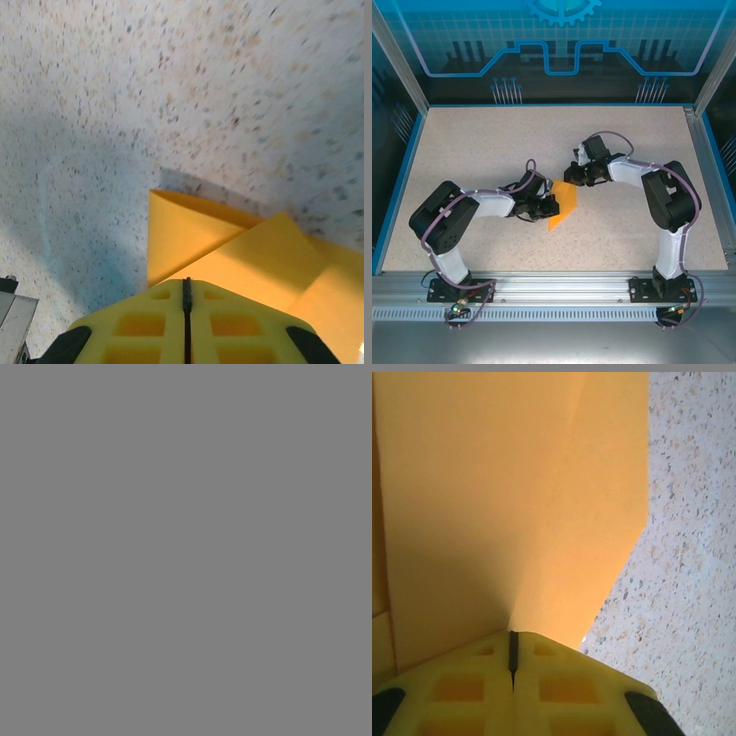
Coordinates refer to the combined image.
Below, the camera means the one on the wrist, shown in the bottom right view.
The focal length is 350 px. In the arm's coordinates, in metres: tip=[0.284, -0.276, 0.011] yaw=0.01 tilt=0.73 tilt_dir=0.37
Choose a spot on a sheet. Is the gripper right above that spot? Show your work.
Sheet: pixel (500, 471)
Where the gripper would land: (506, 647)
Offset right in the picture: about -0.005 m
Offset up in the picture: about 0.048 m
Picture right, in the arm's axes = (cos(yaw), sin(yaw)) = (cos(0.01), sin(0.01)) = (1.000, 0.010)
Picture up, in the arm's axes = (-sin(yaw), cos(yaw)) = (-0.010, 1.000)
Move = offset right * picture right + offset up * picture up = -0.005 * (1.000, 0.010) + 0.048 * (-0.010, 1.000) = (-0.005, 0.048) m
New position = tip + move = (0.284, -0.276) + (-0.005, 0.048) = (0.279, -0.228) m
Distance to move = sqrt((-0.005)^2 + 0.048^2) = 0.048 m
Lined up (within 0.02 m)? 0.048 >= 0.02, so no
